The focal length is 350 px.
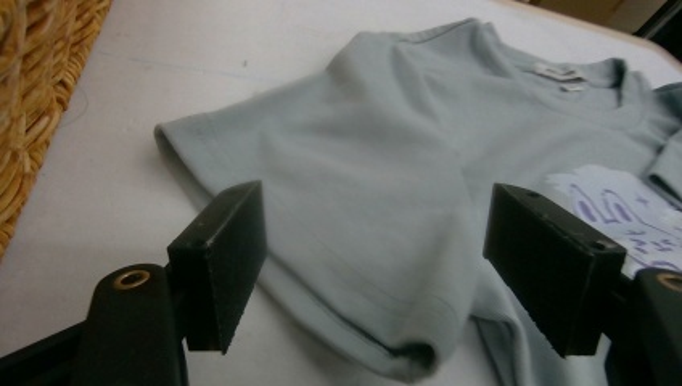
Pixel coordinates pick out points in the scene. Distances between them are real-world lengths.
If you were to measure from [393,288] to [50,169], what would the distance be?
131 millimetres

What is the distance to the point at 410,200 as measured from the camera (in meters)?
0.165

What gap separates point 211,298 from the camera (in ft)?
0.222

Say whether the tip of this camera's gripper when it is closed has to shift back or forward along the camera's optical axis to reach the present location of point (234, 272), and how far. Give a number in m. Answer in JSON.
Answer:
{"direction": "back", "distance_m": 0.036}

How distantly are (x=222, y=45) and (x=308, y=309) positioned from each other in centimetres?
15.2

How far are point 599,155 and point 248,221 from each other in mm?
259

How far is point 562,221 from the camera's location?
3.06 inches

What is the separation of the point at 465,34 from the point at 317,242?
0.709 feet

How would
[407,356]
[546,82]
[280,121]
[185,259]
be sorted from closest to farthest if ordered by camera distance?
[185,259] < [407,356] < [280,121] < [546,82]

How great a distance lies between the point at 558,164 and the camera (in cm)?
21.9

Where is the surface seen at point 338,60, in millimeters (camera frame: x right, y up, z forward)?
(-2, 77, 201)

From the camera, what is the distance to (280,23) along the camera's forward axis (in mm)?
225

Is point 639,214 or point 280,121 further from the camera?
point 639,214

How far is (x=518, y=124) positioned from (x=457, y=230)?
0.128 meters

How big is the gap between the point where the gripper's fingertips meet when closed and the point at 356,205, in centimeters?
4.0

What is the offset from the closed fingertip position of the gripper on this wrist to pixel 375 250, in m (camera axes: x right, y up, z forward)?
(0.004, -0.015, 0.029)

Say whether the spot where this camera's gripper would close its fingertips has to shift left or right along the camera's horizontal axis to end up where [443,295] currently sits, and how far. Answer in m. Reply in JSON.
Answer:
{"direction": "right", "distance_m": 0.018}

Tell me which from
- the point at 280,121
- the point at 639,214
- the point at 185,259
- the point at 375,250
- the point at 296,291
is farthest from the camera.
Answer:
the point at 639,214

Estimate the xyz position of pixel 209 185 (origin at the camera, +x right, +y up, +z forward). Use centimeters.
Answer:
(-5.1, 0.3, 13.5)

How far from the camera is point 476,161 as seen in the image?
19.8 cm

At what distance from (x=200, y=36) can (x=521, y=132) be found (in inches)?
8.12

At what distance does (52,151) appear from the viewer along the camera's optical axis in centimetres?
12.6

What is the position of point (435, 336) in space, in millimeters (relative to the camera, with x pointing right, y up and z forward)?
(22, -34, 83)

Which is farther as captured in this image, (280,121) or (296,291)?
(280,121)

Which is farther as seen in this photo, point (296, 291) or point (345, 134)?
point (345, 134)

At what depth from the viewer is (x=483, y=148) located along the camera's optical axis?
8.15 inches

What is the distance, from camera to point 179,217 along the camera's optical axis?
0.413 feet
